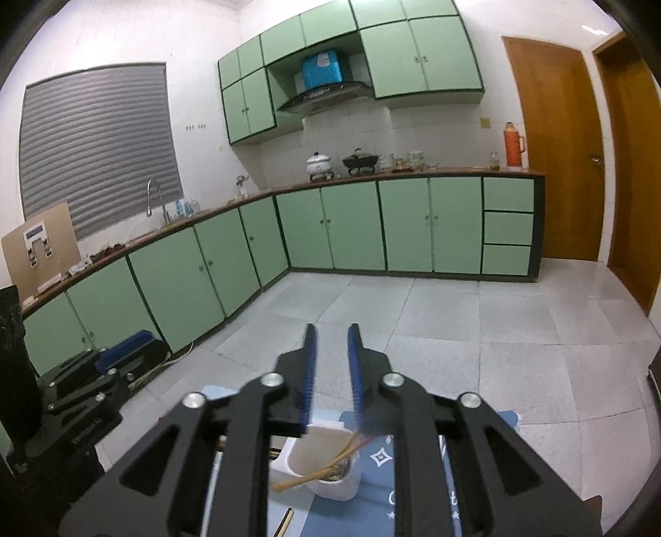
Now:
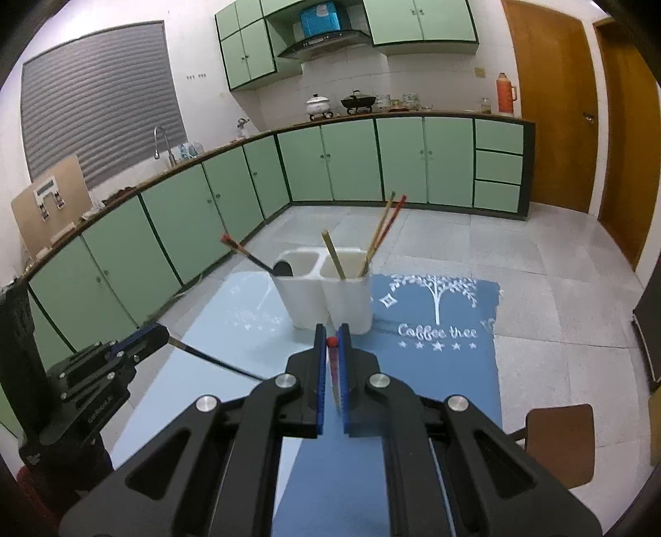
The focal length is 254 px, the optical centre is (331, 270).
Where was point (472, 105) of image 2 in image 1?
[480, 160]
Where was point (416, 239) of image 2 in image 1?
[421, 315]
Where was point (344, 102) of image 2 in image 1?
[345, 162]
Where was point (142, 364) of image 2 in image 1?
[127, 430]
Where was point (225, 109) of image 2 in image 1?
[224, 164]
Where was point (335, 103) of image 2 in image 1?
[336, 162]
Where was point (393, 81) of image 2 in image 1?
[396, 137]
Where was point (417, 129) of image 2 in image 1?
[422, 192]
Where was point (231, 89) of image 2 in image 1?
[231, 143]
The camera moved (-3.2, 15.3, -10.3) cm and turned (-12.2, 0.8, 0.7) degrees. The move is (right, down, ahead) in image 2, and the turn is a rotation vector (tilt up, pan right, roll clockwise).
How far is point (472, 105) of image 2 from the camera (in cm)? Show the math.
Same point in image 1: (480, 160)
Lens distortion: too large to triangulate
Depth ~ 157.1 cm
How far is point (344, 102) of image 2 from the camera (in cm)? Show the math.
Same point in image 1: (345, 162)
Lens distortion: too large to triangulate
Depth ~ 179.2 cm
